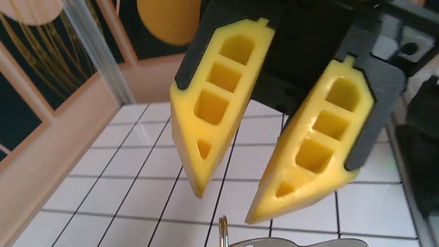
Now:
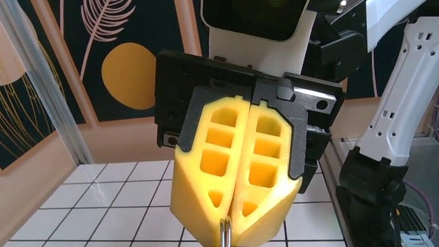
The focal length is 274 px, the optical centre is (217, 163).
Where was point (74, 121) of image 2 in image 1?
[114, 61]
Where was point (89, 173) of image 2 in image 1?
[132, 113]
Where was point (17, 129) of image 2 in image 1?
[62, 70]
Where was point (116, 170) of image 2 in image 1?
[158, 109]
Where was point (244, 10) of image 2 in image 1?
moved
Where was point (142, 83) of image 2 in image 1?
[180, 14]
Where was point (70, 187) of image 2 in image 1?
[115, 127]
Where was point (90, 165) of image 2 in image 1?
[133, 106]
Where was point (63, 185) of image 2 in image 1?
[109, 125]
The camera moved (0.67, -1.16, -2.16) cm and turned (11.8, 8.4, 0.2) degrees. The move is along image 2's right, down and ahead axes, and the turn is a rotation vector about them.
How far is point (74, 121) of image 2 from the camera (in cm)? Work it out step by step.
In image 1: (114, 61)
Lens distortion: small
Without the rotation = (114, 61) rotated by (-11.8, -8.4, -0.2) degrees = (72, 117)
Shift in y = 117 - 121 = -4 px, too small to triangulate
Depth by eye: about 83.4 cm
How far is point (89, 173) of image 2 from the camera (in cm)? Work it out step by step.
In image 1: (132, 113)
Lens distortion: small
Without the rotation = (132, 113) rotated by (-11.8, -8.4, -0.2) degrees = (87, 169)
Shift in y = 169 - 173 = -4 px, too small to triangulate
Depth by eye: about 79.0 cm
